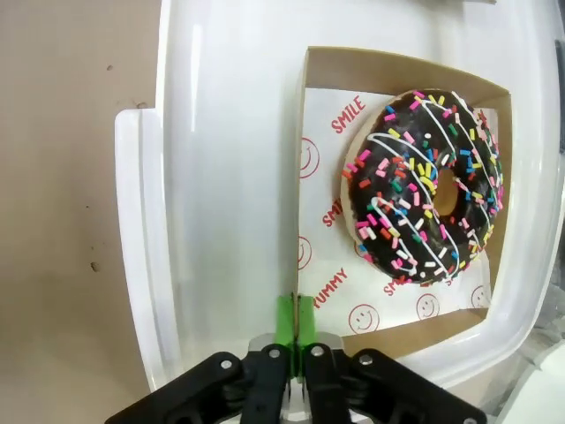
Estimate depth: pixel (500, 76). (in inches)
6.4 inches
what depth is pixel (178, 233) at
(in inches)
5.3 inches
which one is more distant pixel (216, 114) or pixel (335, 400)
Pixel (216, 114)
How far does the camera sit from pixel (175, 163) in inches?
5.0 inches
